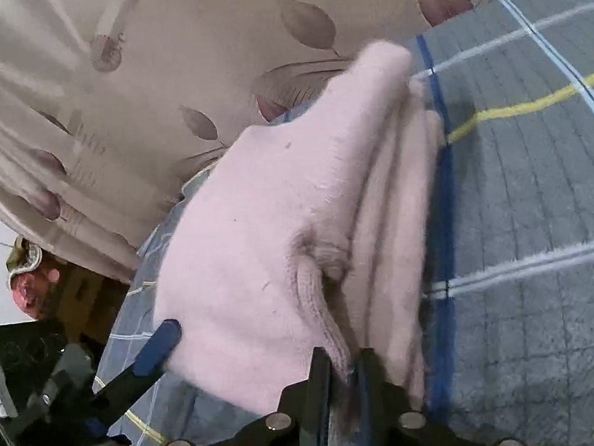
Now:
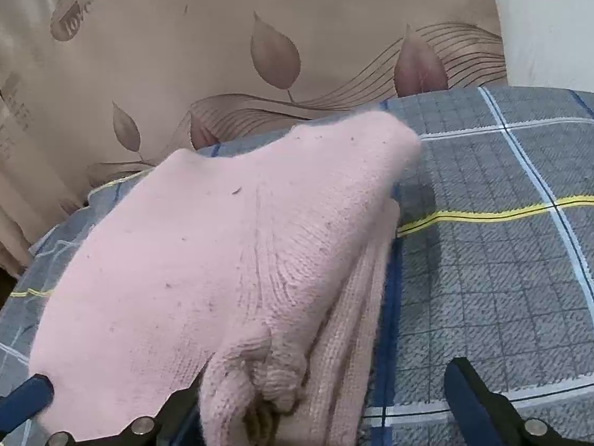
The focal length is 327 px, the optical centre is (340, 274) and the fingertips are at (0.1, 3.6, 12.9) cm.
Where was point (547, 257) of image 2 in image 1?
[581, 131]
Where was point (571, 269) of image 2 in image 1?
out of view
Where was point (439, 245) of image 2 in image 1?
[480, 140]
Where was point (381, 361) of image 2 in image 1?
[440, 244]
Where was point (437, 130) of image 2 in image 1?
[469, 46]
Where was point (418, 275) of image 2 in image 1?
[466, 168]
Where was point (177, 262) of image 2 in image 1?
[254, 207]
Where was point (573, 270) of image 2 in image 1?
out of view
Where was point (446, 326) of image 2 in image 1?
[493, 204]
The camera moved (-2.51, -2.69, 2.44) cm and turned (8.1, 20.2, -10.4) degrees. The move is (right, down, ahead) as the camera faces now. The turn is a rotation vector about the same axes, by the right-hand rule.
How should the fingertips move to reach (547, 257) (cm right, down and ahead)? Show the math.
Match in image 1: (581, 131)
Lens distortion: too large to triangulate
Estimated depth ≈ 15.0 cm
Right of the camera ≈ 11.1 cm
Down from the camera ≈ -0.9 cm
Offset = (right, down, depth) - fingertips = (11.1, -0.9, 15.0) - (0.1, 3.6, 12.9) = (11.0, -4.5, 2.1) cm
Between the fingers? no
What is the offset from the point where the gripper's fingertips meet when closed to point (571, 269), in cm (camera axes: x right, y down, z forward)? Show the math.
Match in image 1: out of view, so can't triangulate
Estimated depth ≈ 14.0 cm
Right of the camera ≈ 12.0 cm
Down from the camera ≈ -0.2 cm
Offset = (right, down, depth) - fingertips = (12.0, -0.2, 14.0) - (0.1, 3.6, 12.9) = (11.9, -3.8, 1.1) cm
Between the fingers? no
